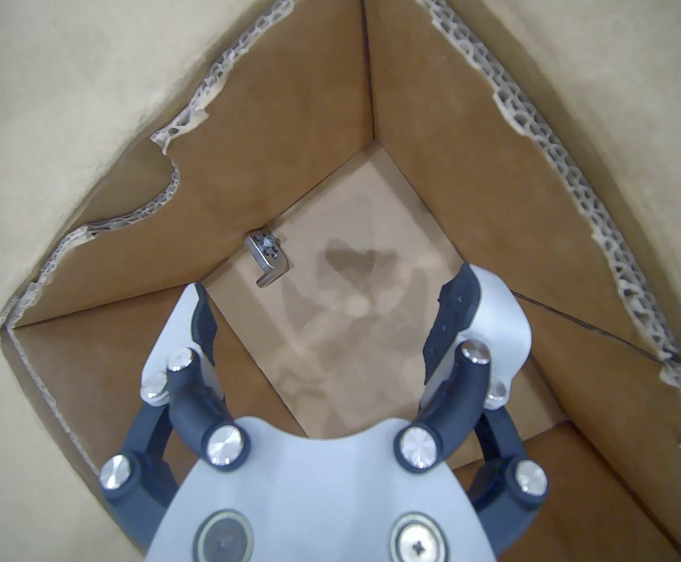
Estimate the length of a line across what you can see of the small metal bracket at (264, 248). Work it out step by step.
Actual size ≈ 4.7 cm
Edge pixels: (259, 229), (274, 280)
Size in the image = √((274 − 259)² + (280 − 229)²) = 53 px
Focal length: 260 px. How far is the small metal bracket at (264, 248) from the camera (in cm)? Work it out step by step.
Distance = focal length × actual size / size in the image = 260 × 4.7 / 53 = 23.1 cm
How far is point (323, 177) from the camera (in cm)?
20.8
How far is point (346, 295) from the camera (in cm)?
22.9
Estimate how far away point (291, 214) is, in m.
0.230
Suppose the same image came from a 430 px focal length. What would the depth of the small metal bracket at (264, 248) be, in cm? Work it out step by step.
Distance = focal length × actual size / size in the image = 430 × 4.7 / 53 = 38.1 cm
